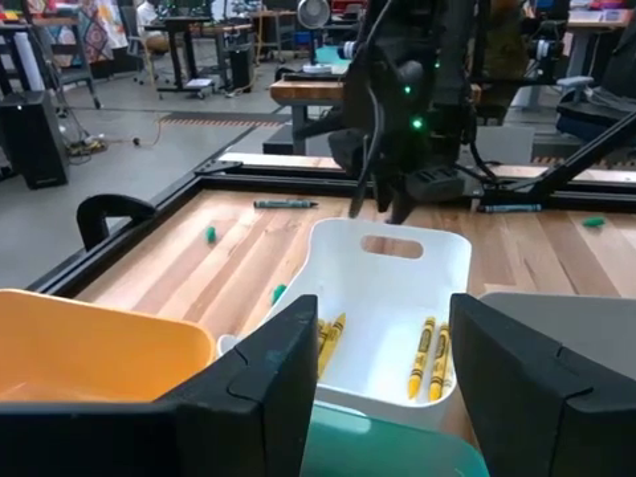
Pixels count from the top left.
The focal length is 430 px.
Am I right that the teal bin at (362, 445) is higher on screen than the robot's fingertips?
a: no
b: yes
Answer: a
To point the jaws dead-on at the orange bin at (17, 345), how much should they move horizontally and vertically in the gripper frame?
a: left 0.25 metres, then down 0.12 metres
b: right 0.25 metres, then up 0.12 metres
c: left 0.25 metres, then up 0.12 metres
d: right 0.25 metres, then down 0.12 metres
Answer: a
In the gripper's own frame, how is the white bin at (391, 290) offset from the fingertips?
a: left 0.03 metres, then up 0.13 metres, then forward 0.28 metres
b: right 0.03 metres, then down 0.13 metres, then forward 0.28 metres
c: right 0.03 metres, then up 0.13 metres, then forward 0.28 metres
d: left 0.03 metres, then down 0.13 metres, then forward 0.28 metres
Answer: b
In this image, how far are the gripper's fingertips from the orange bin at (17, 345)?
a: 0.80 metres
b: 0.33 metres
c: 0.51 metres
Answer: b
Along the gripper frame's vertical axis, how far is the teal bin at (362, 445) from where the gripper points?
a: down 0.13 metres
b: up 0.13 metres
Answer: a
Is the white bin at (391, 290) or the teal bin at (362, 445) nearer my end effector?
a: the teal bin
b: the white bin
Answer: a
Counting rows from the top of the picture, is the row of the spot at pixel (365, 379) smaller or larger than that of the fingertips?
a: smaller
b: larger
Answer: b
